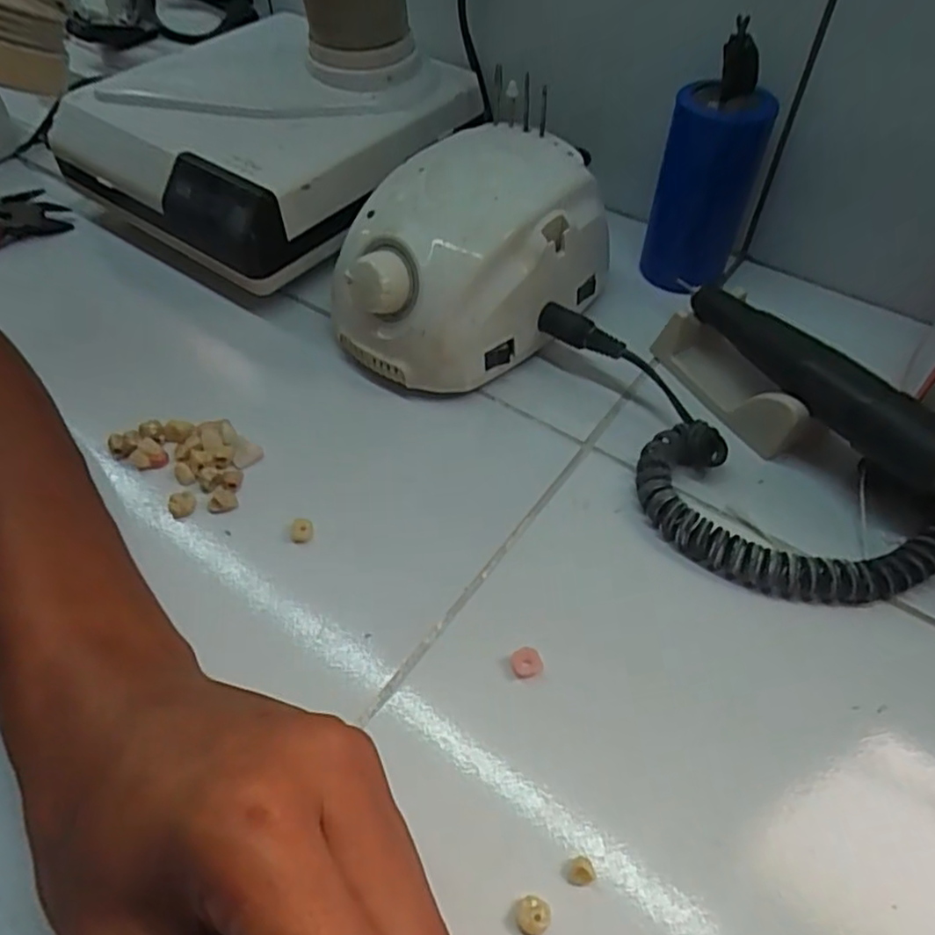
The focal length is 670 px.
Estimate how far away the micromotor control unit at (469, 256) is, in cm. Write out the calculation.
Edges: (335, 265), (608, 263)
Real span ~ 13.9 cm
Apparent span = sqrt((608 - 335)**2 + (265 - 263)**2) = 273 px
Depth = focal length * real span / apparent span = 670 * 13.9 / 273 = 34.1 cm
